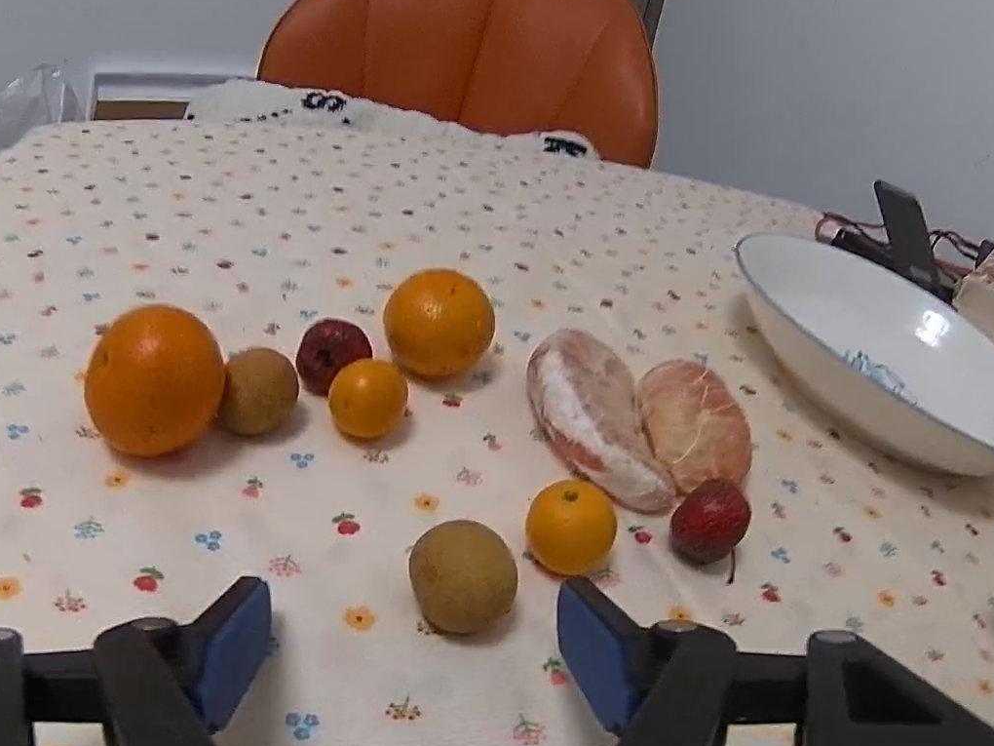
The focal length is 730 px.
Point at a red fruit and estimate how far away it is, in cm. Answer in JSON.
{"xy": [708, 523], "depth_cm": 19.5}
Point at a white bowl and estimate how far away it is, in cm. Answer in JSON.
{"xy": [876, 351], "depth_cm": 35.6}
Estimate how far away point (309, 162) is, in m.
0.434
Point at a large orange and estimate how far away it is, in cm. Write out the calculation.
Position in the image: (157, 369)
Endpoints: (154, 305), (154, 455)
Apparent size = 455 − 305 = 150 px
Physical size ≈ 4.1 cm
Distance from the camera = focal length × physical size ÷ apparent size = 730 × 4.1 ÷ 150 = 20.0 cm
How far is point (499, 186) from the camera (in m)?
0.458
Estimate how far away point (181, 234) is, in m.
0.322
